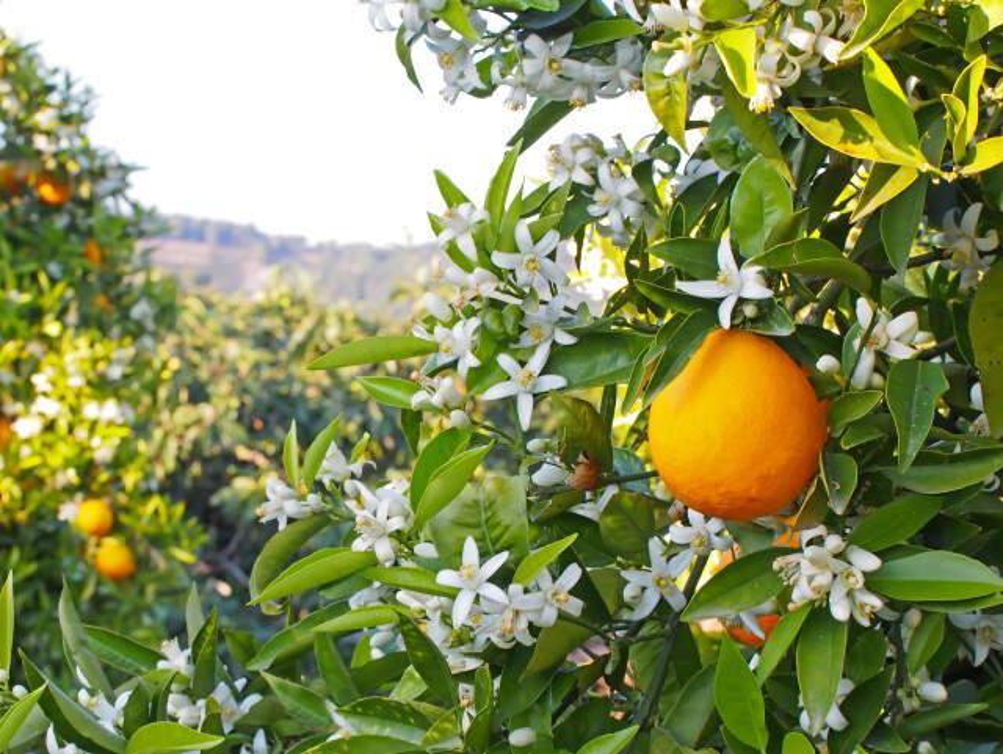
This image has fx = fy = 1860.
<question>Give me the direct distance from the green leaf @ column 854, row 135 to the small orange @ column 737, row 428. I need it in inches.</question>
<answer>Approximately 5.0 inches.</answer>
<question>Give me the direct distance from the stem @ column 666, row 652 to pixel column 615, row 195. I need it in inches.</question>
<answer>Approximately 8.2 inches.</answer>
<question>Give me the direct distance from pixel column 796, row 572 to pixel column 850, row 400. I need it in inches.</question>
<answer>Approximately 2.9 inches.</answer>
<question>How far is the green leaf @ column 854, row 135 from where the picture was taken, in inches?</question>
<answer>Around 29.4 inches.</answer>
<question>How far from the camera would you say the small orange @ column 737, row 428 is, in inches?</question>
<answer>About 29.9 inches.</answer>
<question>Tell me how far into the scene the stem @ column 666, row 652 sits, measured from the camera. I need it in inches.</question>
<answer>It's about 33.0 inches away.</answer>
